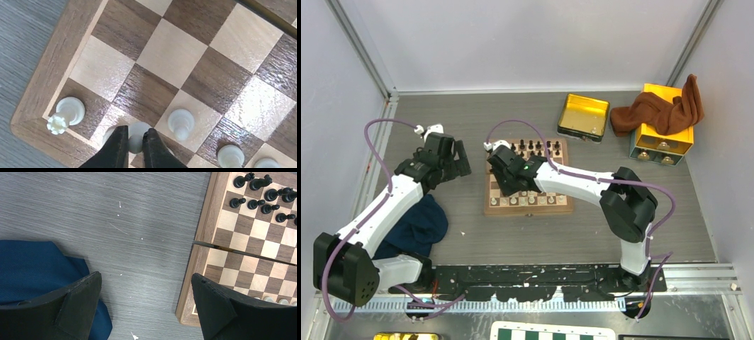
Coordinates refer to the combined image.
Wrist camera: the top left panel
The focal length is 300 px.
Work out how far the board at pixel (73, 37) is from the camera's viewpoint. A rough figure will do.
around 7 inches
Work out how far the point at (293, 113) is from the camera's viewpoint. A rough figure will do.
around 7 inches
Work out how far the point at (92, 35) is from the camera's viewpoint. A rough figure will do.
around 7 inches
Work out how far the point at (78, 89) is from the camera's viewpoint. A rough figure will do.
around 7 inches
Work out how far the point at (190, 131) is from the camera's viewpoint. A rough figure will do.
around 7 inches
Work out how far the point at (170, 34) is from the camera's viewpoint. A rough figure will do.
around 7 inches
